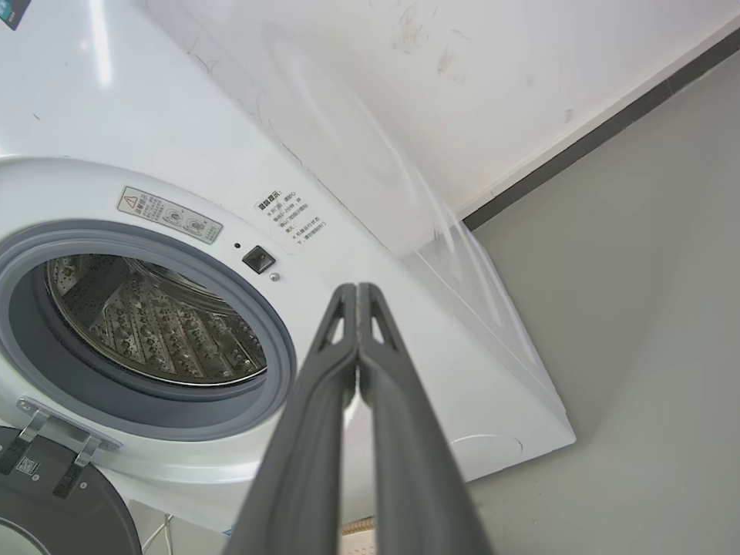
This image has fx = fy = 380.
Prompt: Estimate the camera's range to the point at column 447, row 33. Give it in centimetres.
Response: 74.4 centimetres.

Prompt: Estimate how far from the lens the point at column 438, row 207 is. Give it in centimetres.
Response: 70.6 centimetres.

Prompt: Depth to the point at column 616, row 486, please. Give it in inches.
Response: 18.4 inches.

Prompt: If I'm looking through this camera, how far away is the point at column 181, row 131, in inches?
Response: 10.0 inches.

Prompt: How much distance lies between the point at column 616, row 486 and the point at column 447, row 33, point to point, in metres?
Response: 0.800 metres.

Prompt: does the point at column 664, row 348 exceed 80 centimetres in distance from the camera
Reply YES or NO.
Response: NO.

